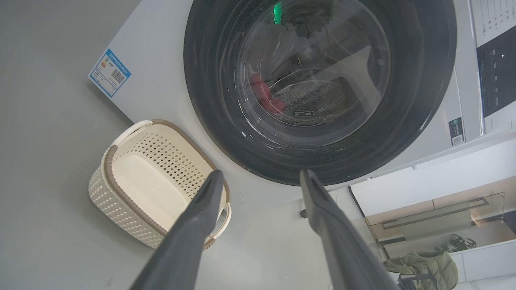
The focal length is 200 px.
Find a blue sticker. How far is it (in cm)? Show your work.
Position in the image: (110, 75)
Edge pixels: (98, 63), (122, 83)
Apparent span = √((122 − 98)² + (83 − 63)²) = 31 px
Physical span ≈ 6.4 cm
Distance from the camera = focal length × physical span / apparent span = 200 × 6.4 / 31 = 41.3 cm
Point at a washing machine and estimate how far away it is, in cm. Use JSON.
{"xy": [346, 89], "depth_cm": 40.0}
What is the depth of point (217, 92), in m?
0.399
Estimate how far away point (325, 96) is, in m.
0.421
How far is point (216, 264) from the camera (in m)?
0.614
